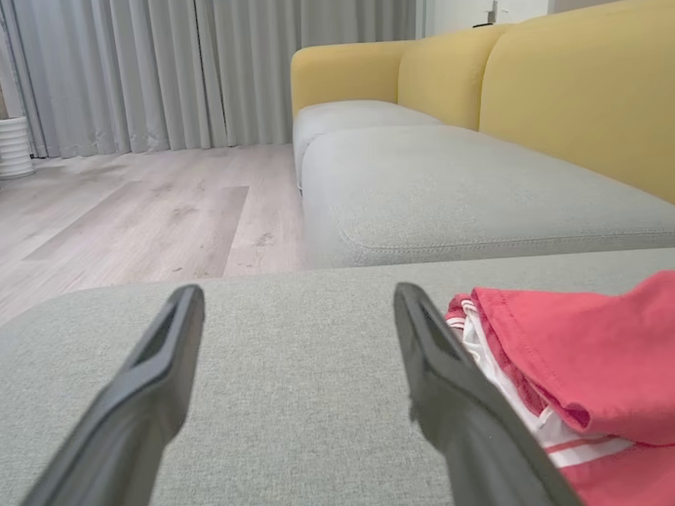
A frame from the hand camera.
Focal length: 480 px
Operator: Camera-to-surface at (258, 73) range?
Robot: 3.52 m
Operator: What's the camera's distance to the surface at (505, 379)?
Robot: 0.28 m
Operator: what is distance of the surface at (21, 81) to the camera
Robot: 3.33 m
Operator: What is the direct line distance between the surface at (505, 379) and the surface at (84, 179)?
Robot: 2.98 m
